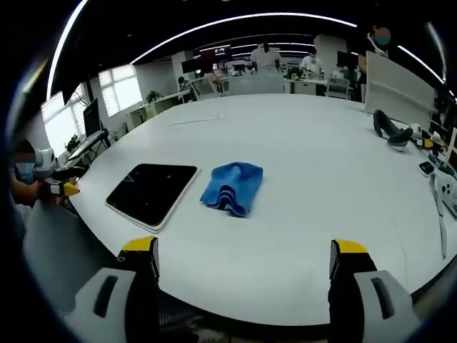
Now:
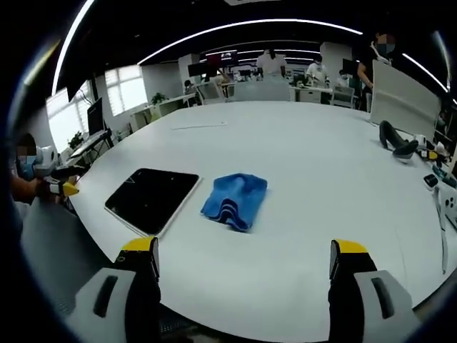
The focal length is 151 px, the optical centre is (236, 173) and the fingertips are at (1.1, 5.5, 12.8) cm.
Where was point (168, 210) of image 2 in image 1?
[168, 202]
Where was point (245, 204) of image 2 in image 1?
[242, 191]
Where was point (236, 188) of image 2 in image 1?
[233, 176]
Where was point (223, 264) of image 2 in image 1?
[223, 250]
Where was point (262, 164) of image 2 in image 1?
[258, 154]
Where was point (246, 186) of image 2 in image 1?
[243, 173]
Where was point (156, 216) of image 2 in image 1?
[156, 208]
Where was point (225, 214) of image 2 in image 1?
[223, 200]
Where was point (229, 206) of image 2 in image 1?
[227, 192]
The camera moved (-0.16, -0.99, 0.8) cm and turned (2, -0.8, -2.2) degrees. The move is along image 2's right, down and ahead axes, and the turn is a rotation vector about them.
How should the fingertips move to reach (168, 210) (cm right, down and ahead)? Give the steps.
Match in image 1: (168, 202)
Lens distortion: small
Corrected for the turn = (168, 202) rotated by (-2, 0.8, 2.2) degrees = (169, 205)
Disparity in y = 205 − 210 = -5 px, too small to triangulate
Estimated depth ≈ 23.4 cm
Right of the camera ≈ -11.6 cm
Down from the camera ≈ 6.3 cm
From the fingertips = (right, down, depth) − fingertips = (-11.6, 6.3, 23.4) − (1.1, 5.5, 12.8) = (-12.7, 0.8, 10.6) cm
Is that point where the fingertips would close? no
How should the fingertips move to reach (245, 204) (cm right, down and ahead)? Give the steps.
Match in image 1: (242, 191)
Lens distortion: small
Corrected for the turn = (242, 191) rotated by (-2, 0.8, 2.2) degrees = (243, 197)
Disparity in y = 197 − 204 = -7 px, too small to triangulate
Estimated depth ≈ 21.3 cm
Right of the camera = (x − centre x) × depth / focal length = (245 − 236) × 21.3 / 151 = 1.3 cm
Down from the camera = (y − centre y) × depth / focal length = (204 − 173) × 21.3 / 151 = 4.4 cm
From the fingertips = (right, down, depth) − fingertips = (1.3, 4.4, 21.3) − (1.1, 5.5, 12.8) = (0.2, -1.1, 8.5) cm
Is that point where the fingertips would close? no
